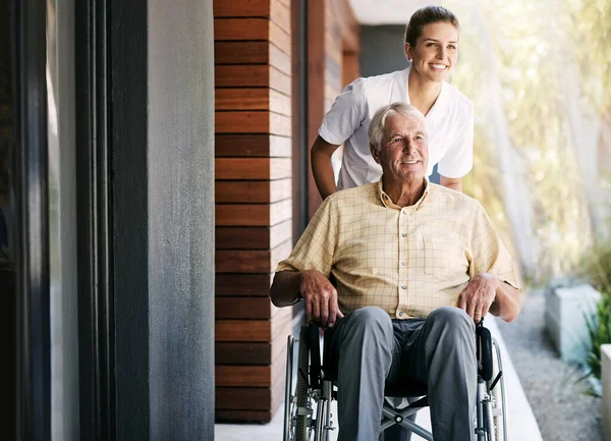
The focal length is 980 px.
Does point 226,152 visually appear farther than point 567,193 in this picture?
No

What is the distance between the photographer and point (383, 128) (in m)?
2.84

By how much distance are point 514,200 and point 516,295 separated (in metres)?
3.52

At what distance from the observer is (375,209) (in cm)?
285

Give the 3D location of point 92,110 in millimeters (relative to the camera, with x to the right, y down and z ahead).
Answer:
(-533, -275, 2447)

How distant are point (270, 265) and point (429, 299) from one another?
1.41m

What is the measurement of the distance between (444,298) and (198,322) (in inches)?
32.5

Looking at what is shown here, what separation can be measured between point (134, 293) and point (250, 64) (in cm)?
170

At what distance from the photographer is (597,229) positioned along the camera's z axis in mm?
6059

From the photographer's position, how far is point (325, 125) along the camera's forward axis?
3.22 m

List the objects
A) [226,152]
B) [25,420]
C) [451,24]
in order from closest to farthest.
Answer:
[25,420], [451,24], [226,152]

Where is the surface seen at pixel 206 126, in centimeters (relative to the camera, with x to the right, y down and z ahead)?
(-33, -31, 324)

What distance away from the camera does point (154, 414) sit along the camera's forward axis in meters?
2.59

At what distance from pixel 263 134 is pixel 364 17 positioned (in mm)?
1840

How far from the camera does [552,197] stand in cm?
612

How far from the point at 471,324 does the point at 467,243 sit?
1.24ft

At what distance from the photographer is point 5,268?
210cm

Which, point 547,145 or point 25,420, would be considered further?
point 547,145

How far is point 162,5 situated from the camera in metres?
2.63

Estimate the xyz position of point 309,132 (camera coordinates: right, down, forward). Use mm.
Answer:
(22, -535, 5988)

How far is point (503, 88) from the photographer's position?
20.2 feet

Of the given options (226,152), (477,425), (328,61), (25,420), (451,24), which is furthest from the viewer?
(328,61)

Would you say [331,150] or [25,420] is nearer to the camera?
[25,420]
